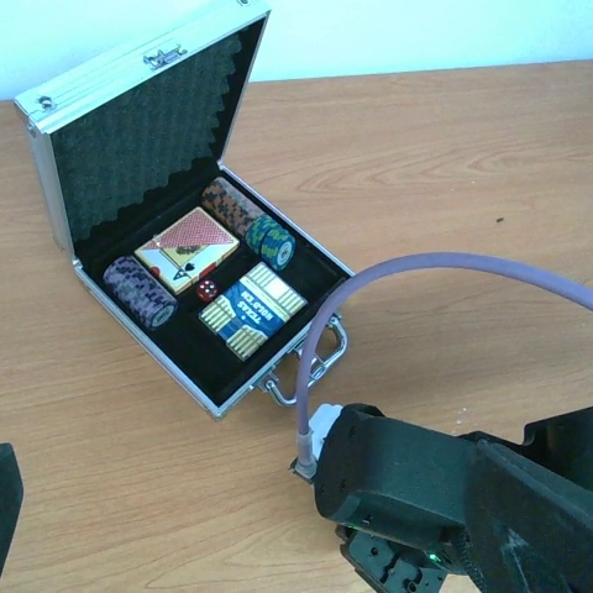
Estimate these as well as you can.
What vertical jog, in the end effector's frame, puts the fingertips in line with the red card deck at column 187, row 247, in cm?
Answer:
down: 9.3
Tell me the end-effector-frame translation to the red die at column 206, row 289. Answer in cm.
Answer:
left: 3.4 / down: 12.6 / forward: 37.8
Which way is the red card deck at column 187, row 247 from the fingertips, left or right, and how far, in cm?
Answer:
left: 5.6
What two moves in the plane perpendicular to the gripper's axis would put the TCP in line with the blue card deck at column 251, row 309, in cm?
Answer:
right: 1.0 / down: 13.9
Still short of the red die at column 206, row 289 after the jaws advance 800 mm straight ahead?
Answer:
no
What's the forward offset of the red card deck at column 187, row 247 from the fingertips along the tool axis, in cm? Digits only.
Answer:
41.0
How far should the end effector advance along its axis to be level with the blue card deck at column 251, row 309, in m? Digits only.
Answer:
0.359
